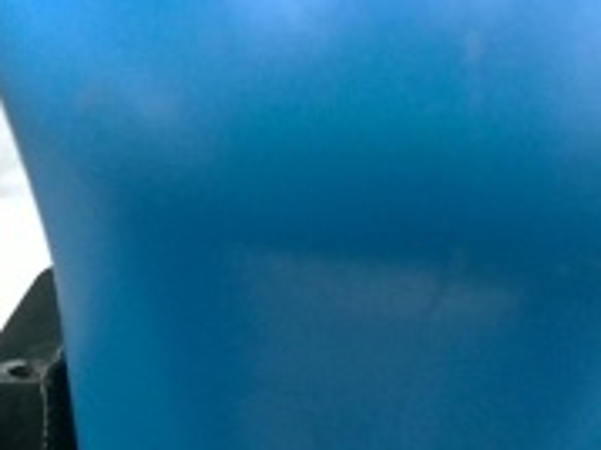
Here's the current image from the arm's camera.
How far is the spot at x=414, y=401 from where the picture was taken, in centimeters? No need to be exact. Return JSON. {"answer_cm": 5}
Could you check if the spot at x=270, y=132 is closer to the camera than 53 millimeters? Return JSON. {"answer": true}
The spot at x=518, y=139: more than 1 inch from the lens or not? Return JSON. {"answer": true}
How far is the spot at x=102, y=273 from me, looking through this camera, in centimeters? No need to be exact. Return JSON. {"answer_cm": 5}
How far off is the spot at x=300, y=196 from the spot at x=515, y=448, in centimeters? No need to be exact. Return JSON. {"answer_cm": 3}
